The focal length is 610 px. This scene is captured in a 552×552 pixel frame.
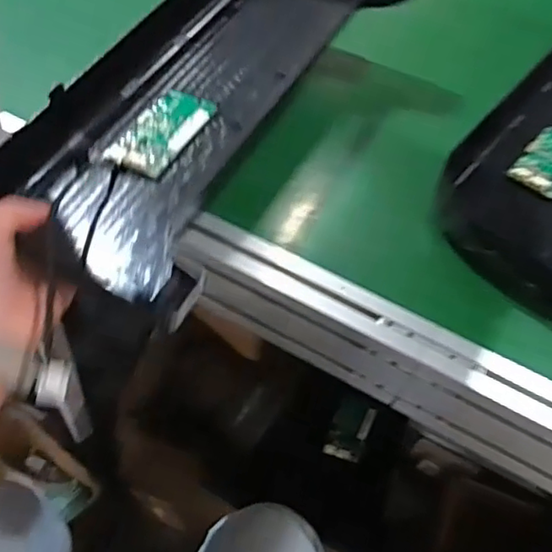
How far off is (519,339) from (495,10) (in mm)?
385

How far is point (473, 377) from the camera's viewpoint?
0.485 meters

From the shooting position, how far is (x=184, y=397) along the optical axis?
43.81 inches

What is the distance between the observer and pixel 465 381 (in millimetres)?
481

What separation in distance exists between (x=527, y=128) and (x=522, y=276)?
21.8cm

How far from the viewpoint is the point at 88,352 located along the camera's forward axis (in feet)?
3.451

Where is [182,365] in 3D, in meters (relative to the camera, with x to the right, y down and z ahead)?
(-0.175, 0.168, 1.129)

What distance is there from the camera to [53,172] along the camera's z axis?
47.2 cm

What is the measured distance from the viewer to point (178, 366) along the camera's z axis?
1125 mm

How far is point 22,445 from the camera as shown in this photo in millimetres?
1132

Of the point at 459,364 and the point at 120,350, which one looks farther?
the point at 120,350

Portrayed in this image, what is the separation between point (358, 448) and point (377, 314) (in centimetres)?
33.7

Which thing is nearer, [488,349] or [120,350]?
[488,349]

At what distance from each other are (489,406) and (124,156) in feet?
1.117

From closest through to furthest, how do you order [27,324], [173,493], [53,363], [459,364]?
[53,363] → [27,324] → [459,364] → [173,493]

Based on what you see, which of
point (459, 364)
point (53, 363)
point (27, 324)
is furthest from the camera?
point (459, 364)

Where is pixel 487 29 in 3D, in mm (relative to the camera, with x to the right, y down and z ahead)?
(227, -266, 699)

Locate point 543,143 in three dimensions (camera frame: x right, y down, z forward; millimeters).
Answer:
(270, -132, 651)

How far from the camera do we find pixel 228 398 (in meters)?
1.134

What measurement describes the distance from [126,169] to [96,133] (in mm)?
49

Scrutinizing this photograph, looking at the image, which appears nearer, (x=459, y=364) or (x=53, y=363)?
(x=53, y=363)

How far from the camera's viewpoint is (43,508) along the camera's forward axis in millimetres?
617

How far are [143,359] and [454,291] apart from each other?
0.711 meters
